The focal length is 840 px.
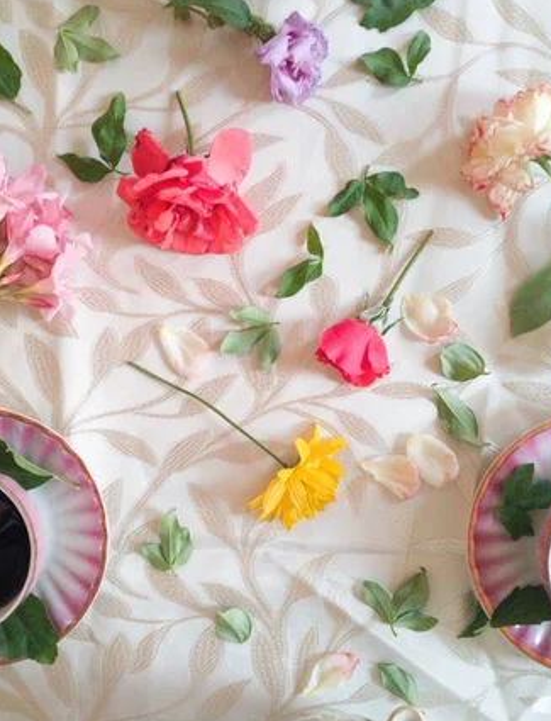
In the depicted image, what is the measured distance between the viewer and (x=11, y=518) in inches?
25.7

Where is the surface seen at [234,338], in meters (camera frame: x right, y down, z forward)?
(-0.03, -0.02, 0.70)

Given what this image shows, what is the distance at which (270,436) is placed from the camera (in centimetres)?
71

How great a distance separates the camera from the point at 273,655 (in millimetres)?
703

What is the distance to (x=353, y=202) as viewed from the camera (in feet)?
2.30

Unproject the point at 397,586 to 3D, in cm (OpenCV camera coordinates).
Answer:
(10, 19, 70)

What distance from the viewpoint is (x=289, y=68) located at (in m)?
0.67

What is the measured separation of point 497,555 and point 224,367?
27 cm

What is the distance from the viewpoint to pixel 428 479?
0.70 meters

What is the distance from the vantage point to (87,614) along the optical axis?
706 millimetres

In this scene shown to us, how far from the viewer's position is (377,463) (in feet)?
2.29

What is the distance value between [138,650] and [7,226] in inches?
14.4

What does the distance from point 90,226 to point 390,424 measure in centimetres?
30

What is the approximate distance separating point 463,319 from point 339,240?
124mm

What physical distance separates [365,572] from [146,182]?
36cm

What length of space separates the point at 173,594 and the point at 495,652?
10.8 inches

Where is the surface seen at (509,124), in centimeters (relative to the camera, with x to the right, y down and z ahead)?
(18, -18, 65)

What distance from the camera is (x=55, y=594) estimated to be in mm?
676
